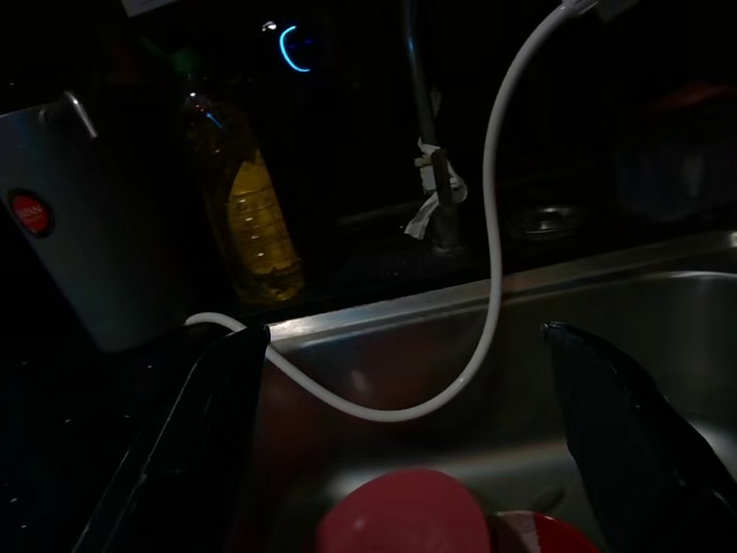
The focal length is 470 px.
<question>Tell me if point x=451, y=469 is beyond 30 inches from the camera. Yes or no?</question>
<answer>No</answer>
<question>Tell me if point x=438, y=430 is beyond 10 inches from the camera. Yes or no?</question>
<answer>Yes</answer>
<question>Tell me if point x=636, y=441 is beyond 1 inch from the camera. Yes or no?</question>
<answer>Yes</answer>
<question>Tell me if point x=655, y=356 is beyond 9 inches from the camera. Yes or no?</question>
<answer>Yes</answer>
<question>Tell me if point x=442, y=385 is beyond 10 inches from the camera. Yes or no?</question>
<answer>Yes</answer>
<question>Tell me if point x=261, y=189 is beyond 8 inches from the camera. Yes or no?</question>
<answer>Yes</answer>
